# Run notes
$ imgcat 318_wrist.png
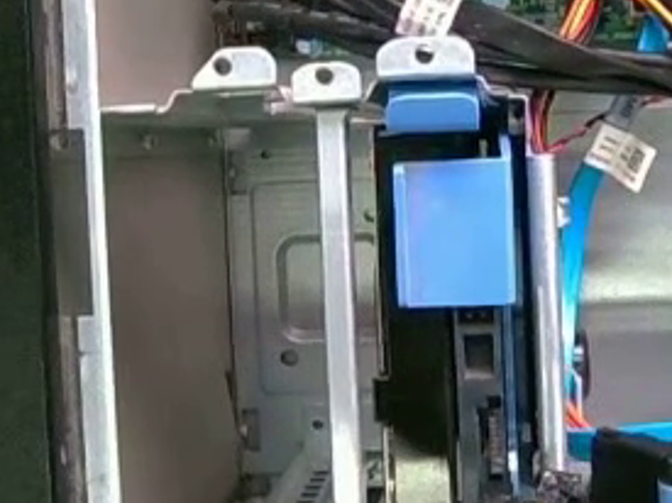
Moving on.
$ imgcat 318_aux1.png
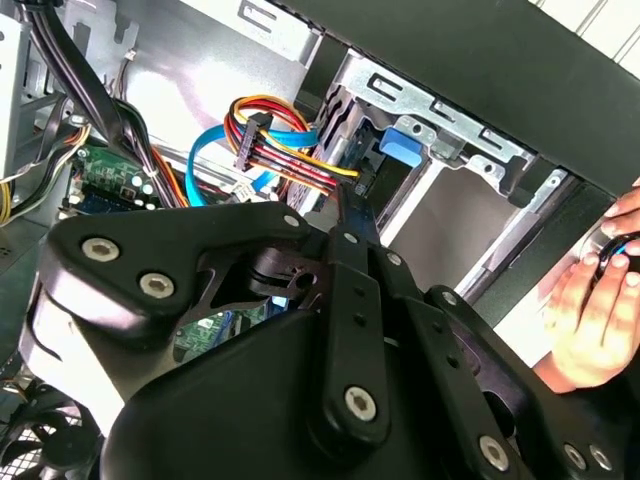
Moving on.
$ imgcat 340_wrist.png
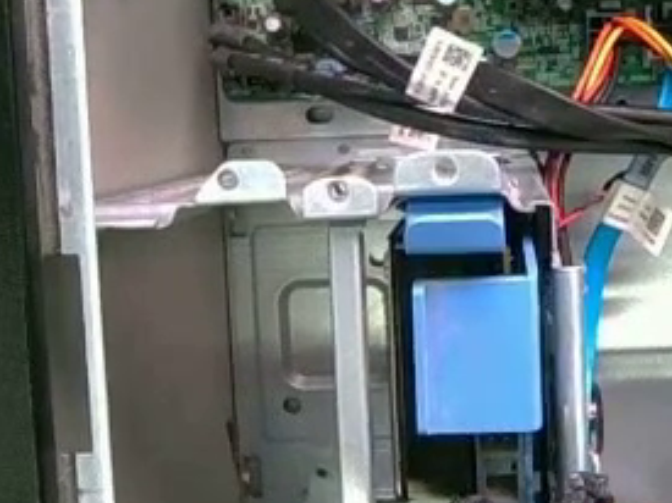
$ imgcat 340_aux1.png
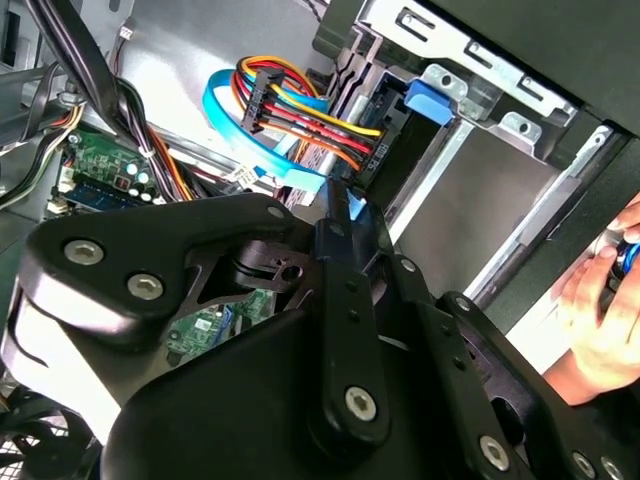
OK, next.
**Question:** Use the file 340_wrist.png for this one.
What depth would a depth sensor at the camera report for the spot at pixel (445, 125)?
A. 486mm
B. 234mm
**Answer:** B. 234mm

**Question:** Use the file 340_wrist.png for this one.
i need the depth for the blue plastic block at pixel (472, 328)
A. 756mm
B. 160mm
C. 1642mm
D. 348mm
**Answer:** B. 160mm

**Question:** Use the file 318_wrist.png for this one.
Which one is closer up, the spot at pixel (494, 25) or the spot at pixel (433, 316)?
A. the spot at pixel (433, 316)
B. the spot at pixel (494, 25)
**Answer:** A. the spot at pixel (433, 316)

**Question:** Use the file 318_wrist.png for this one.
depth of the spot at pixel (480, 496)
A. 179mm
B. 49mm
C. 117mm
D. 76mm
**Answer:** A. 179mm

